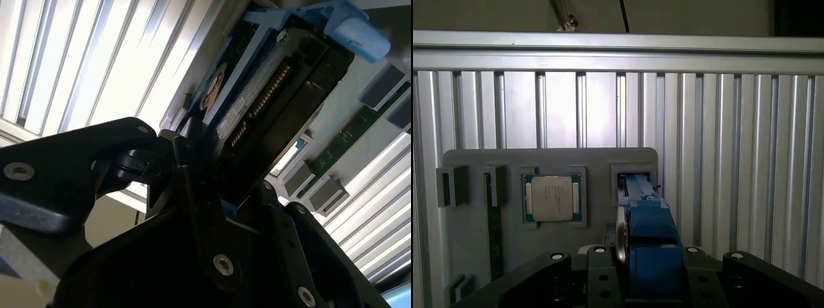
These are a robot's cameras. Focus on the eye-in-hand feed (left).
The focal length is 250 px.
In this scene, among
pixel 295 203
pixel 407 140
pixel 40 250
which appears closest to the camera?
pixel 40 250

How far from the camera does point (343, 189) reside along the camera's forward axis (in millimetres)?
260

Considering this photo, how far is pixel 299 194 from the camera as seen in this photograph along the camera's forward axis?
0.853ft

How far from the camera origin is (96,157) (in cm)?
8.6

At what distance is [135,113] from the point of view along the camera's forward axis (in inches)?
9.87

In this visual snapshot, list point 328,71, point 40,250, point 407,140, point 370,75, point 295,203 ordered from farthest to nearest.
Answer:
point 407,140, point 370,75, point 295,203, point 328,71, point 40,250

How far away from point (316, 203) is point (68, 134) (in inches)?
10.06

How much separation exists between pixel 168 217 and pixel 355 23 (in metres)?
0.087

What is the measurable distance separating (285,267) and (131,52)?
0.213 meters

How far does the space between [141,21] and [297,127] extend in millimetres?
176

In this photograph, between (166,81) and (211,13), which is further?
(166,81)

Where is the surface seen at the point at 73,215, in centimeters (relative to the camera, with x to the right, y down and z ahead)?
(-3.3, 1.6, 6.3)

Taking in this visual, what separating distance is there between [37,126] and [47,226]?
24.6 cm

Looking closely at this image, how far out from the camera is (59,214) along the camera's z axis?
0.062 metres

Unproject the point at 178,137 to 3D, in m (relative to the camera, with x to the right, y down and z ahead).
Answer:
(-0.013, -0.008, 0.123)

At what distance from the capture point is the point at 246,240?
0.284 feet

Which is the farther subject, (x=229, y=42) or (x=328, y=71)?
(x=229, y=42)

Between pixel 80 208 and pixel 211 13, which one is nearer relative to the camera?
pixel 80 208

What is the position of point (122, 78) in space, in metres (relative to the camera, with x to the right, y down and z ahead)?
(-0.077, -0.070, 0.235)

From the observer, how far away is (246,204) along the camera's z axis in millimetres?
116

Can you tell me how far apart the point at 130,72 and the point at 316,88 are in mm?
184

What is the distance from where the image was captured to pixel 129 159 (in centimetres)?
10.1

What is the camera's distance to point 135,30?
0.215 meters
